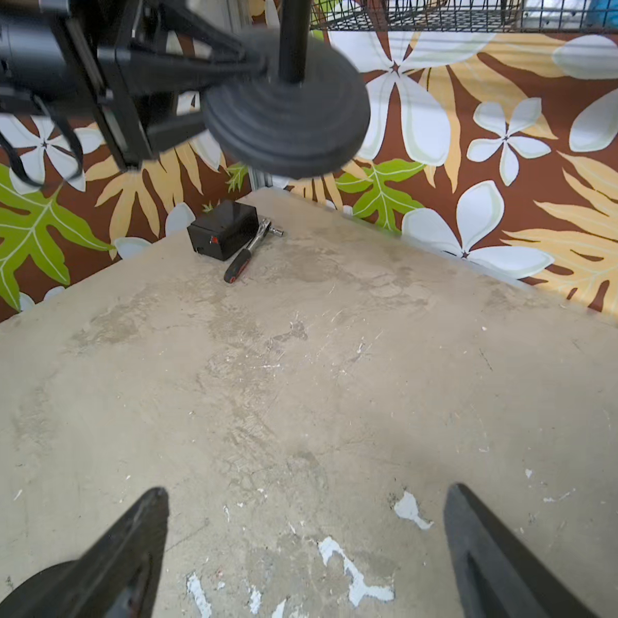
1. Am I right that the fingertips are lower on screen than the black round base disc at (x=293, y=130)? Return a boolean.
True
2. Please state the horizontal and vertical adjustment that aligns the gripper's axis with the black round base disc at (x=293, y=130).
0.3 in left, 3.3 in up
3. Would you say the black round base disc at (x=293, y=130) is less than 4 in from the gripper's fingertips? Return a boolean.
False
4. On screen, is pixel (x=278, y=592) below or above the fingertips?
Below
